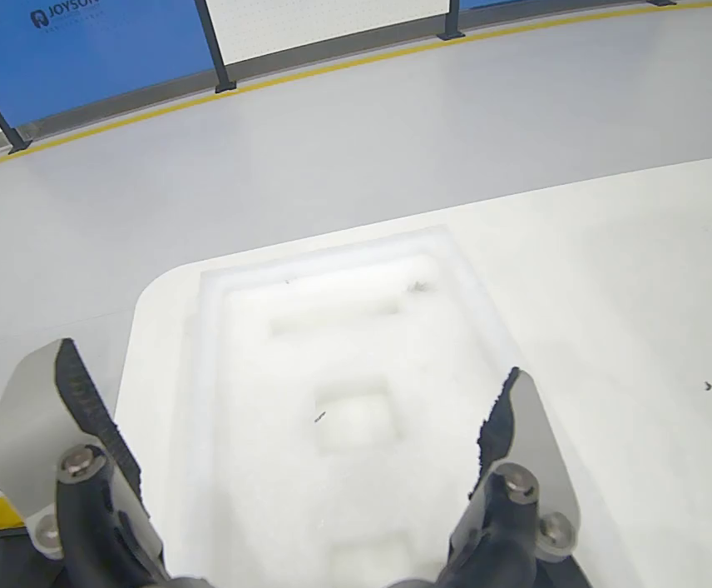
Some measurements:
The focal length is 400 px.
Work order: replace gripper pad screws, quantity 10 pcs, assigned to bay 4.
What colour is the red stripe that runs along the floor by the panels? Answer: Yellow.
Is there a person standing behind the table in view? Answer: No, nobody is in view.
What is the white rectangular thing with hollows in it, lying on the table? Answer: It looks like a white foam tray or packing insert with recesses.
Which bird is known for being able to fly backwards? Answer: The hummingbird can fly backwards.
Give the depth of pixel (x=126, y=203) relative to the camera. Answer: 181.1cm
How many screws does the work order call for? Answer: 10 pcs.
